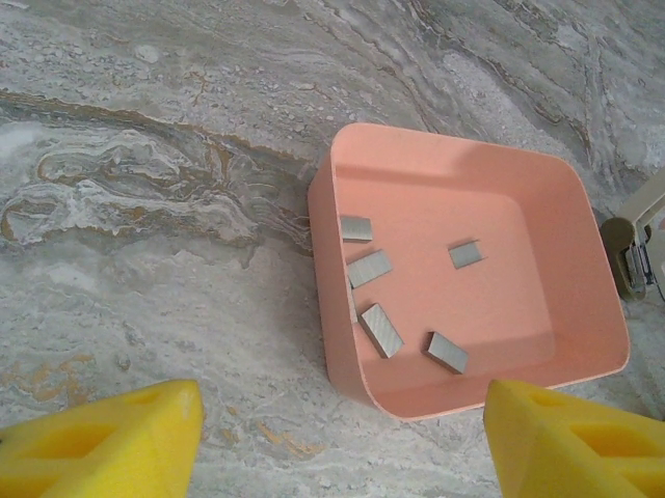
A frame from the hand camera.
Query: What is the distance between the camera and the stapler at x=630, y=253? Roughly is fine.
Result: ~0.31 meters
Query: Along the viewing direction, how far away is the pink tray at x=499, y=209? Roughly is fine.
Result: ~0.28 meters
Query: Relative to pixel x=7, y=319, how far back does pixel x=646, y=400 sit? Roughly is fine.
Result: ~0.15 meters
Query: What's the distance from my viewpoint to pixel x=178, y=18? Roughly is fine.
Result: ~0.21 meters
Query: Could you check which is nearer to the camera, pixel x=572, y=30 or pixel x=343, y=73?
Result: Pixel x=343, y=73
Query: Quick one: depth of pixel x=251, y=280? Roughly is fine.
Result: ~0.19 meters
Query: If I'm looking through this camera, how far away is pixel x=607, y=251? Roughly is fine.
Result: ~0.32 meters
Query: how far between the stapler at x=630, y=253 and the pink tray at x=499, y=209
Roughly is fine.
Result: ~0.12 meters
